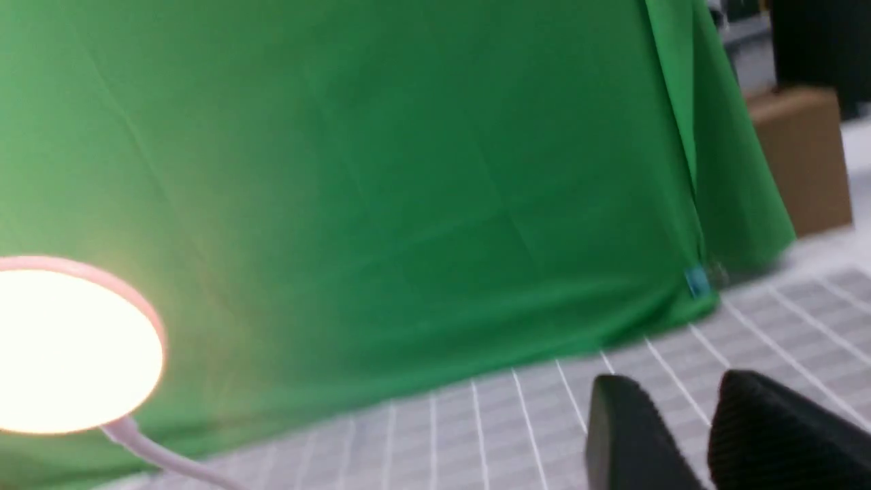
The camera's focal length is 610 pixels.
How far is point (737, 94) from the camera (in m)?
0.609
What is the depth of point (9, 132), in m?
0.595
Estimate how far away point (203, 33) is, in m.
0.567
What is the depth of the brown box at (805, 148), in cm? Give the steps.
Real size ≈ 17.2 cm
Edge pixels: (788, 87), (829, 229)
Size in pixels = √((829 − 788)² + (229 − 87)²) = 148 px
Depth = focal length × real size ÷ size in pixels = 610 × 17.2 ÷ 148 = 70.9 cm
